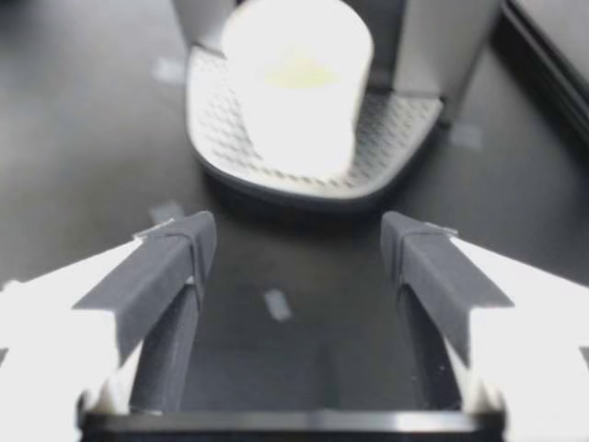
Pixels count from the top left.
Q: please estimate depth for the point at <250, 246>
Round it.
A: Around 40 centimeters.
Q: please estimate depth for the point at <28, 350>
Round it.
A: Around 6 centimeters.
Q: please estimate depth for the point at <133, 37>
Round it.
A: Around 50 centimeters.
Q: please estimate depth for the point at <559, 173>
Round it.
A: Around 42 centimeters.
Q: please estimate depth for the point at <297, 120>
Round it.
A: Around 33 centimeters.
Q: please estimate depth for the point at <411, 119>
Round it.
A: Around 41 centimeters.
